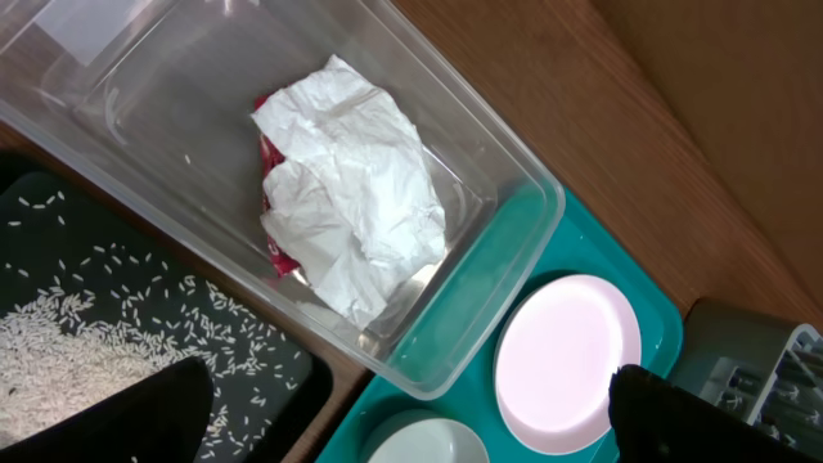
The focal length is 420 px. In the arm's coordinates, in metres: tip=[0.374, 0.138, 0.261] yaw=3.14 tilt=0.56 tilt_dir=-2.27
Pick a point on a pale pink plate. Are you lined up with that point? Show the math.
Pale pink plate: at (570, 338)
Spot straight below the gripper: (297, 268)
Gap right in the image ≈ 0.285 m
Gap up in the image ≈ -0.092 m
Image right, in the arm's axes = (cos(yaw), sin(yaw)) = (cos(3.14), sin(3.14)) = (-1.000, 0.002)
Image up, in the arm's axes = (-sin(yaw), cos(yaw)) = (-0.002, -1.000)
Move = gap right · image right + gap up · image up = 0.285 · (-1.000, 0.002) + (-0.092) · (-0.002, -1.000) = (-0.285, 0.093) m
Goal = tip + move = (0.374, 0.138) + (-0.285, 0.093) = (0.089, 0.231) m
Distance to move = √((-0.285)² + 0.093²) = 0.300 m
Lined up (within 0.02 m)? 0.300 ≥ 0.02, so no
